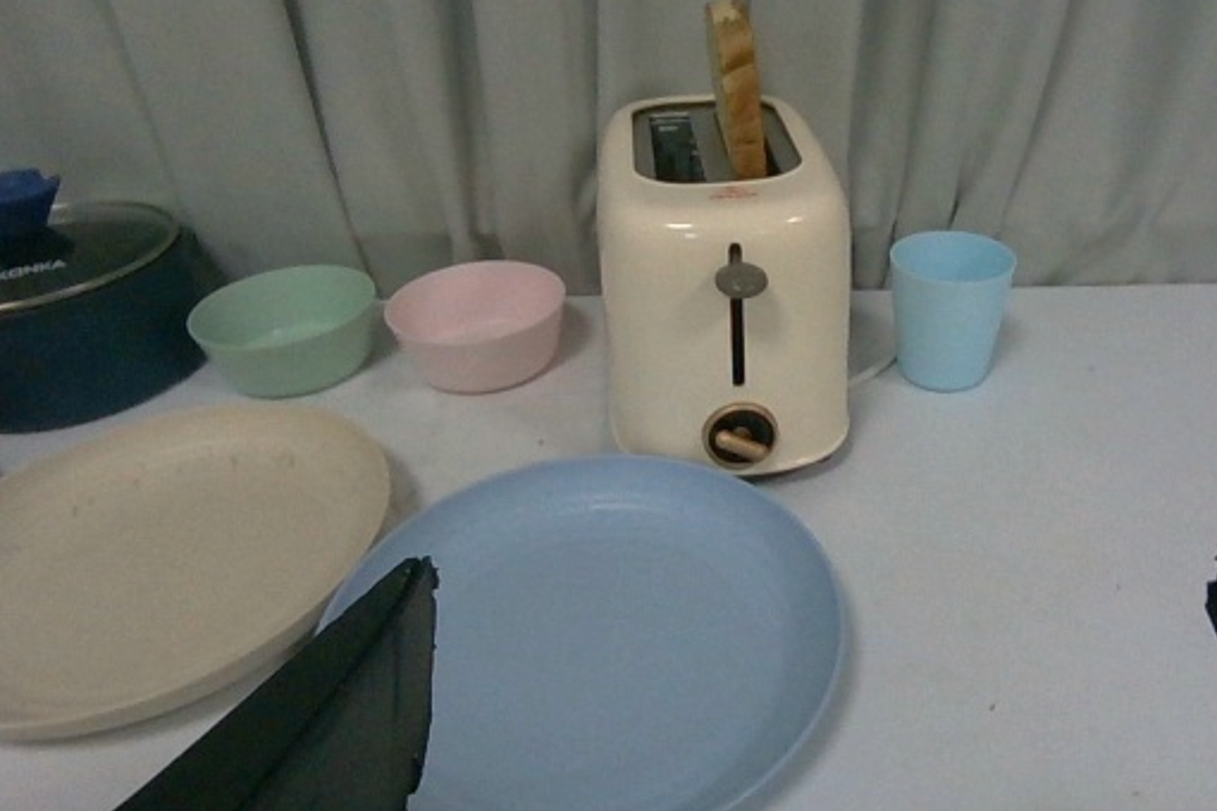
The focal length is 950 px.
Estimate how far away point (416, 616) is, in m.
0.093
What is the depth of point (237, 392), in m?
0.615
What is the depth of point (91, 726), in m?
0.369
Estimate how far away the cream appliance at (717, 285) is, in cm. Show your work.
Real size ≈ 12.3 cm
Opposite edges: (602, 285), (848, 285)
Size in pixels = 848 - 602 = 246 px
Depth = focal length × real size / size in pixels = 950 × 12.3 / 246 = 47.5 cm
